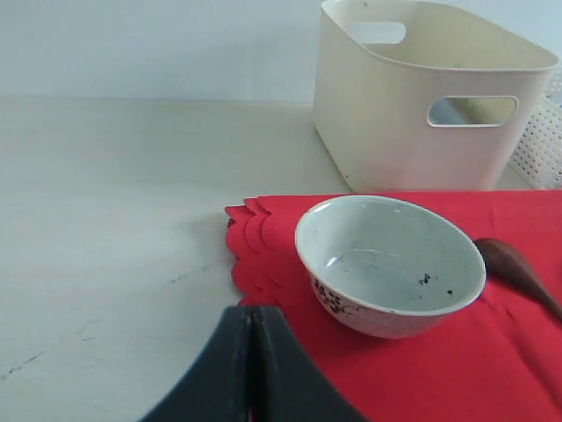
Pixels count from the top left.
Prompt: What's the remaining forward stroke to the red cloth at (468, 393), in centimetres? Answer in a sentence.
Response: Ignoring sideways offset, the red cloth at (468, 393) is ahead of the fingertips along the approach axis by 13.0 centimetres.

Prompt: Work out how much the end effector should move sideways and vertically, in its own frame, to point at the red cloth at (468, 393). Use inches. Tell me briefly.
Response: Move 5.0 inches right and 5.1 inches down.

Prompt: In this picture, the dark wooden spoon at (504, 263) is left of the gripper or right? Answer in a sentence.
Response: The dark wooden spoon at (504, 263) lies to the gripper's right.

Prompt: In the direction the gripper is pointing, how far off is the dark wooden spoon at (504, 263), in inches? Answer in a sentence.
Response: The approach depth from the fingertips to the dark wooden spoon at (504, 263) is about 8.9 inches.

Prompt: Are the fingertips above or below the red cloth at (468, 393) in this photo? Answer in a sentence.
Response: The fingertips appear above the red cloth at (468, 393) in the photo.

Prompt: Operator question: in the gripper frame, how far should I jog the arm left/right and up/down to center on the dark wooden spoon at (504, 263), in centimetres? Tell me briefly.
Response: Go 18.8 centimetres right and 9.1 centimetres down.

